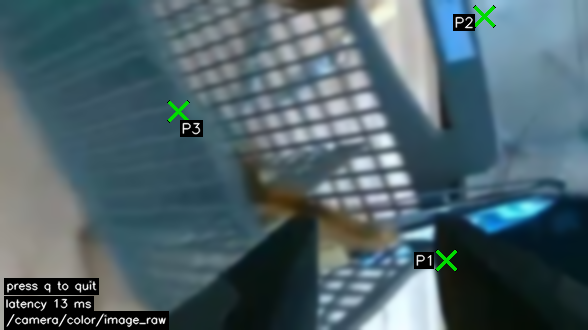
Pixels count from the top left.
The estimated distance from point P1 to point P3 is 14.3 cm.
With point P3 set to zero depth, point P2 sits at 250.2 cm.
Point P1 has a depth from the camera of 9.5 cm.
